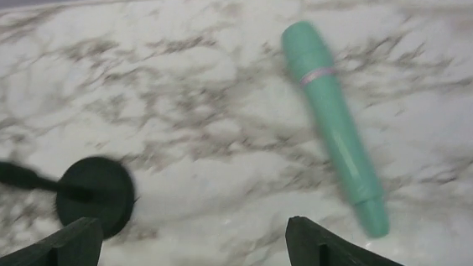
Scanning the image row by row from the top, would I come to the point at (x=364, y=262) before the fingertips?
No.
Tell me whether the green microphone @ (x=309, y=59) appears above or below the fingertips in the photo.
Above.
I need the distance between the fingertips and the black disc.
29.3 cm.
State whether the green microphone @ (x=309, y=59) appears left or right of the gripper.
Right.
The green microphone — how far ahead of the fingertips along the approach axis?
23.3 cm.
